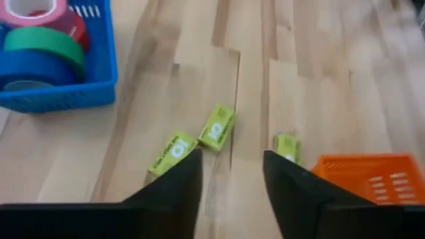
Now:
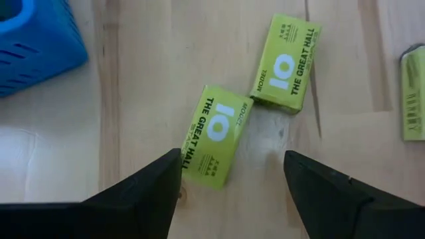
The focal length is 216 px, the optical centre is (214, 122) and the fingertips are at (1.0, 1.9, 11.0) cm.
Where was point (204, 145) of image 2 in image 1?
[168, 157]
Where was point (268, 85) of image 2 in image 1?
[207, 136]
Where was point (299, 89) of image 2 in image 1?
[221, 141]
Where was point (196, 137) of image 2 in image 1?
[165, 153]
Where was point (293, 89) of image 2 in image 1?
[219, 140]
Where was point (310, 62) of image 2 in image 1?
[230, 129]
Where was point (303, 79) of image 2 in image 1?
[224, 137]
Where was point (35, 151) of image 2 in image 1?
[62, 148]
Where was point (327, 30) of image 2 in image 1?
[243, 117]
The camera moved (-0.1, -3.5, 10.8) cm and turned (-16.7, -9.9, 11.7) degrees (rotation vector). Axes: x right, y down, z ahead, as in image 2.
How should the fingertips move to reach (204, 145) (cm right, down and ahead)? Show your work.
Same point in image 1: (168, 157)
Lens distortion: small
With the camera's turn undone = (168, 157) rotated by (16.7, 9.9, -11.7) degrees = (208, 98)
Shift in y = 98 − 145 = -47 px
Pixels from centre = 98 − 122 = -24 px
Depth = (focal length × move down − pixels from centre × move ahead) ÷ shift = (216 × (-3.5) − (-24) × 10.8) ÷ (-47) = (-756 − (-259.2)) ÷ (-47) = -496.8 ÷ (-47) = 10.6 cm
Right of the camera = (x − centre x) × depth ÷ focal length = (204 − 214) × 10.6 ÷ 216 = -0.5 cm
Down from the camera = (y − centre y) × depth ÷ focal length = (145 − 122) × 10.6 ÷ 216 = 1.1 cm
Offset = (right, down, depth) − fingertips = (-0.5, 1.1, 10.6) − (1.0, 1.9, 11.0) = (-1.5, -0.8, -0.4) cm
Would the fingertips close on that exact spot? yes
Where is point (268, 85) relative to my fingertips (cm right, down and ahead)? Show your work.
Same point in image 1: (207, 136)
Lens distortion: small
With the camera's turn undone = (207, 136) rotated by (16.7, 9.9, -11.7) degrees = (241, 70)
Shift in x = 241 − 268 = -27 px
Pixels from centre = 241 − 214 = 27 px
Depth = (focal length × move right − pixels from centre × move ahead) ÷ shift = (216 × (-0.1) − 27 × 10.8) ÷ (-27) = (-21.6 − 291.6) ÷ (-27) = -313.2 ÷ (-27) = 11.6 cm
Right of the camera = (x − centre x) × depth ÷ focal length = (268 − 214) × 11.6 ÷ 216 = 2.9 cm
Down from the camera = (y − centre y) × depth ÷ focal length = (85 − 122) × 11.6 ÷ 216 = -2.0 cm
Offset = (right, down, depth) − fingertips = (2.9, -2.0, 11.6) − (1.0, 1.9, 11.0) = (1.9, -3.9, 0.6) cm
Would the fingertips close on that exact spot? no
